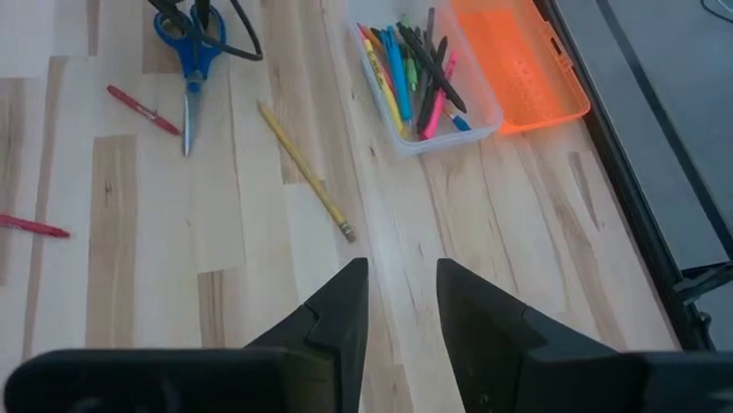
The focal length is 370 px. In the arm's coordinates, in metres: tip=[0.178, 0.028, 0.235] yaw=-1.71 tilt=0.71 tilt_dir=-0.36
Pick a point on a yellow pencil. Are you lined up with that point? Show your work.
Yellow pencil: pixel (268, 115)
Where the gripper would land if lowered straight down: (327, 318)
Offset right in the image ≈ -0.072 m
Offset up in the image ≈ 0.212 m
Image right, in the arm's axes = (cos(yaw), sin(yaw)) = (cos(-1.71), sin(-1.71)) = (-0.139, -0.990)
Image up, in the arm's axes = (-sin(yaw), cos(yaw)) = (0.990, -0.139)
Move = offset right · image right + offset up · image up = -0.072 · (-0.139, -0.990) + 0.212 · (0.990, -0.139) = (0.220, 0.042) m
Target = tip + move = (0.178, 0.028) + (0.220, 0.042) = (0.398, 0.070) m
Distance to move = √(0.220² + 0.042²) = 0.224 m
Lined up (within 0.02 m)? 0.224 ≥ 0.02, so no
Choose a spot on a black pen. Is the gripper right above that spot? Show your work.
Black pen: pixel (436, 70)
Where the gripper would land if lowered straight down: (327, 318)
Offset right in the image ≈ 0.118 m
Offset up in the image ≈ 0.283 m
Image right, in the arm's axes = (cos(yaw), sin(yaw)) = (cos(-1.71), sin(-1.71)) = (-0.139, -0.990)
Image up, in the arm's axes = (-sin(yaw), cos(yaw)) = (0.990, -0.139)
Move = offset right · image right + offset up · image up = 0.118 · (-0.139, -0.990) + 0.283 · (0.990, -0.139) = (0.264, -0.156) m
Target = tip + move = (0.178, 0.028) + (0.264, -0.156) = (0.442, -0.128) m
Distance to move = √(0.264² + (-0.156)²) = 0.307 m
Lined up (within 0.02 m)? 0.307 ≥ 0.02, so no
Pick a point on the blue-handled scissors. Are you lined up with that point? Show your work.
Blue-handled scissors: pixel (197, 53)
Where the gripper would land if lowered straight down: (327, 318)
Offset right in the image ≈ -0.151 m
Offset up in the image ≈ 0.272 m
Image right, in the arm's axes = (cos(yaw), sin(yaw)) = (cos(-1.71), sin(-1.71)) = (-0.139, -0.990)
Image up, in the arm's axes = (-sin(yaw), cos(yaw)) = (0.990, -0.139)
Move = offset right · image right + offset up · image up = -0.151 · (-0.139, -0.990) + 0.272 · (0.990, -0.139) = (0.290, 0.112) m
Target = tip + move = (0.178, 0.028) + (0.290, 0.112) = (0.468, 0.140) m
Distance to move = √(0.290² + 0.112²) = 0.311 m
Lined up (within 0.02 m)? 0.311 ≥ 0.02, so no
